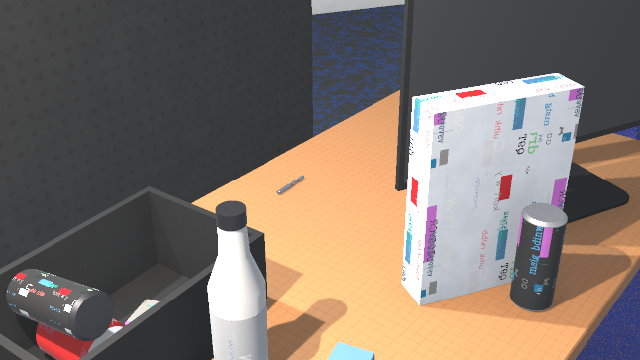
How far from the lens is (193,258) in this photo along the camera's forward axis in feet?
3.16

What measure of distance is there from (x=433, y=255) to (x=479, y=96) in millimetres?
205

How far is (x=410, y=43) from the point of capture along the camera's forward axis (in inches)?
36.36

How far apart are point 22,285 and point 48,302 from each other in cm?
5.9

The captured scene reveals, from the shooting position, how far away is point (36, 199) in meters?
1.30

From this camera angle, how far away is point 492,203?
90.3cm

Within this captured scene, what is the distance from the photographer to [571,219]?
1.10 metres

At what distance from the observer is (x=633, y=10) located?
1.09m

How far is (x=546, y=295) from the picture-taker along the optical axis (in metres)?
0.91

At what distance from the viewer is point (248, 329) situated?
2.459 ft

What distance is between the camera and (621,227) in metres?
1.10

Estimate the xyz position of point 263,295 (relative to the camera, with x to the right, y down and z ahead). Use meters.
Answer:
(-0.059, 0.119, 0.749)

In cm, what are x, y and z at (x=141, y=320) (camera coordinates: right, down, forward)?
(-18.2, 14.3, 73.3)

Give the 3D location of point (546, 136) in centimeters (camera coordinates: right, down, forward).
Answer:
(27.5, -5.3, 88.4)

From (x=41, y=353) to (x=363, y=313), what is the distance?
39.5 centimetres

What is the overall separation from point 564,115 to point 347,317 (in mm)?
365
